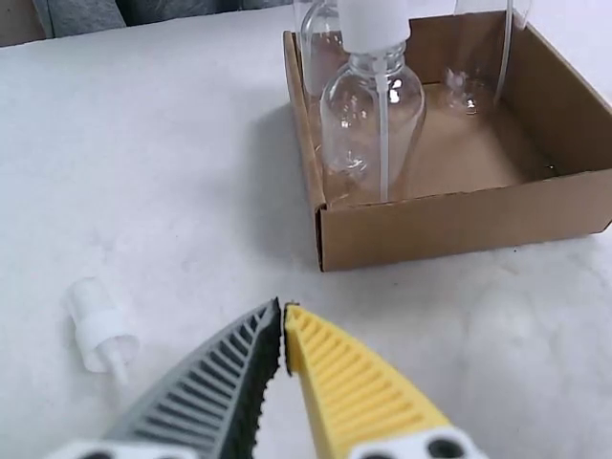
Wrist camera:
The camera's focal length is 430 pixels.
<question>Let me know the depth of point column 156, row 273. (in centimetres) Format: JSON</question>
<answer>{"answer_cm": 22.1}</answer>
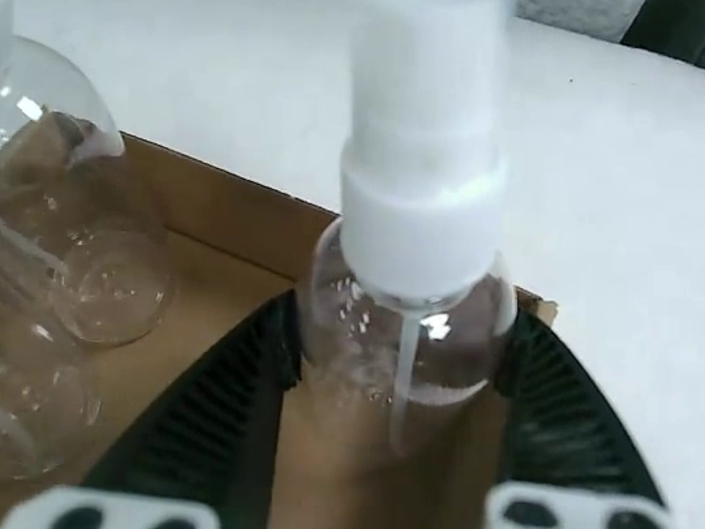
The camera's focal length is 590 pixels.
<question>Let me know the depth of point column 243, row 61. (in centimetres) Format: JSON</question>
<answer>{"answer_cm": 23.9}</answer>
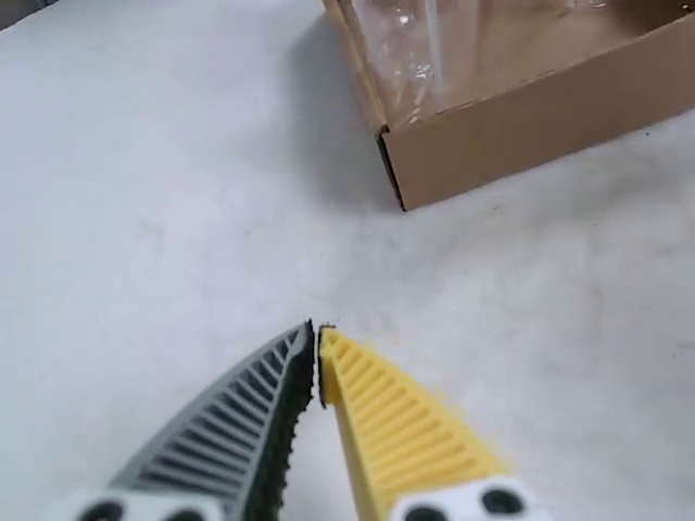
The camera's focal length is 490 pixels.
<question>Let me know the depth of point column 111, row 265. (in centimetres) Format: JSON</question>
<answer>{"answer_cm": 23.5}</answer>
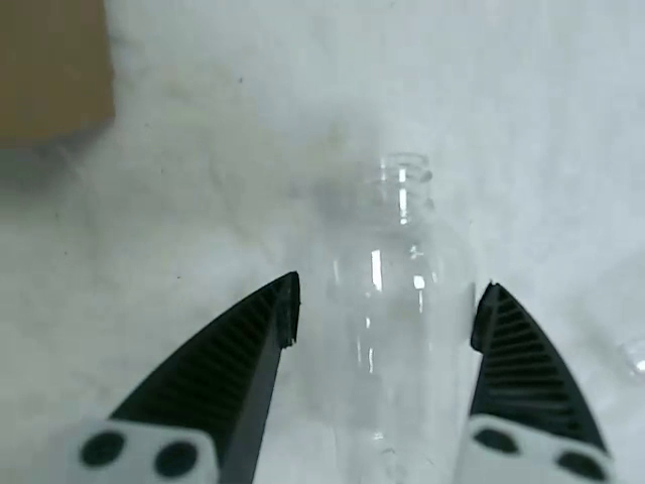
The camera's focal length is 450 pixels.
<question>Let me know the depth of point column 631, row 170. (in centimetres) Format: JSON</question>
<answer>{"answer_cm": 13.9}</answer>
